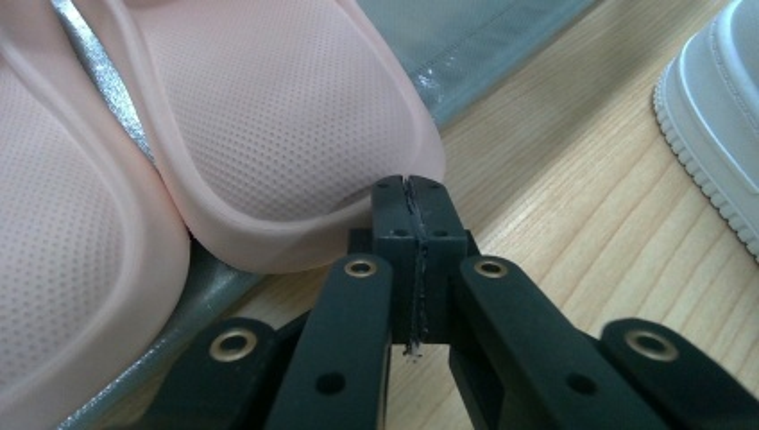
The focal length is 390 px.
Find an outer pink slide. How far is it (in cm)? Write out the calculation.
Location: (283, 113)
Endpoints: (155, 155), (382, 41)
Apparent size = √((382 − 155)² + (155 − 41)²) = 254 px
True size ≈ 8.3 cm
Depth = focal length × true size / apparent size = 390 × 8.3 / 254 = 12.7 cm
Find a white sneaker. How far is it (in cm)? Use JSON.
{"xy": [707, 88], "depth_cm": 14.6}
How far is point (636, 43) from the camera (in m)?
0.194
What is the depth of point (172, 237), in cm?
11.3
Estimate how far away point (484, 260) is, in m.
0.078
